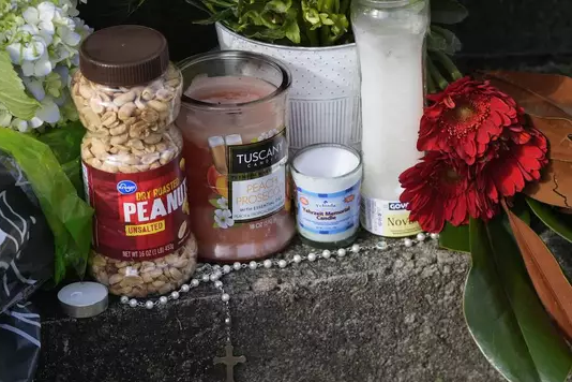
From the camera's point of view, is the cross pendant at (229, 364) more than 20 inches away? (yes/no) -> yes
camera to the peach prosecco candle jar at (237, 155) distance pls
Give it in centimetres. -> 96.9 centimetres or so.
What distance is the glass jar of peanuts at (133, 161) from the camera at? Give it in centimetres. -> Somewhere near 93.3 centimetres.
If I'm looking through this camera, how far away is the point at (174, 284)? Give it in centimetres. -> 98.7 centimetres.
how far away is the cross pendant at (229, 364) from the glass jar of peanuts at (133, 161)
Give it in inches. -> roughly 6.4 inches
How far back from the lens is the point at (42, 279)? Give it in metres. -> Close to 0.977 metres.
